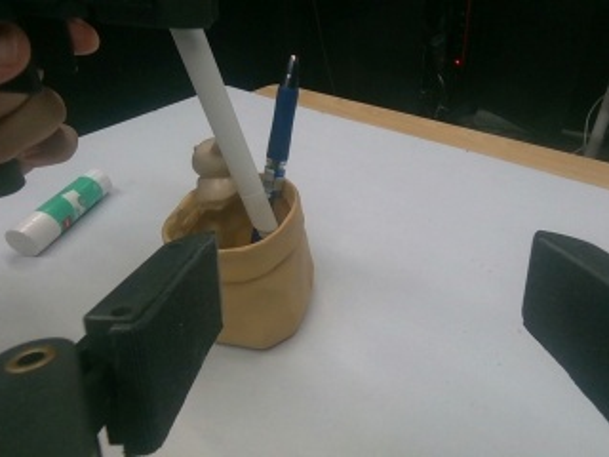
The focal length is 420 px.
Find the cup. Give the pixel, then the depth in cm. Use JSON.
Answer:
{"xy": [259, 277], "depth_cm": 20.4}

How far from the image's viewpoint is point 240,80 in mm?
1405

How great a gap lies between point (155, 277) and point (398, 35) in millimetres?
1513

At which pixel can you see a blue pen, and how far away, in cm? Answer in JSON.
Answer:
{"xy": [282, 115], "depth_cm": 21.9}

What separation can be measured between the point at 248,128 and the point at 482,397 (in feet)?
1.320

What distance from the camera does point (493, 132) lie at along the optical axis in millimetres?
1908

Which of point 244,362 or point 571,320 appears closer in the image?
point 571,320

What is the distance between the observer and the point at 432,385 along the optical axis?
21.1 cm

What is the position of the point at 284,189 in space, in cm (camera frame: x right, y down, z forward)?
(-1.1, -2.2, 23.8)

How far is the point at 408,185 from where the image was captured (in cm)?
37.3

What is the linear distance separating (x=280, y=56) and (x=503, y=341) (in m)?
1.415

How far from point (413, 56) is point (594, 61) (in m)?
0.655

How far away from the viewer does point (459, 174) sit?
1.255ft

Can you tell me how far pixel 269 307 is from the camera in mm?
218

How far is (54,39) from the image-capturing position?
17.3cm

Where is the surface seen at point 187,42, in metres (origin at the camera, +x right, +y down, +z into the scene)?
(-0.045, -0.072, 0.163)

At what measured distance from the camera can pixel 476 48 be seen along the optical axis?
1843 mm

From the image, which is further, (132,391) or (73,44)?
(73,44)

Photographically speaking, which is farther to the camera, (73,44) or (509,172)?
(509,172)
